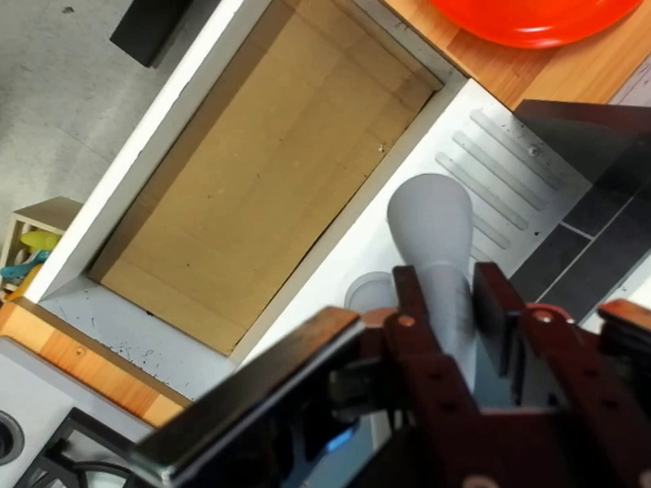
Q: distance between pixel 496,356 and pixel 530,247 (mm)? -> 223 mm
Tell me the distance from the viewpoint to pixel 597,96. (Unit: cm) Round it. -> 31 cm
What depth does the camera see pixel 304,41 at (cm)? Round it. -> 39 cm
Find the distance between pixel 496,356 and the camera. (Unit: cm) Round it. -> 14 cm
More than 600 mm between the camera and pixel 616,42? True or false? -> False
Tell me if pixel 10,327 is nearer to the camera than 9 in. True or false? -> False
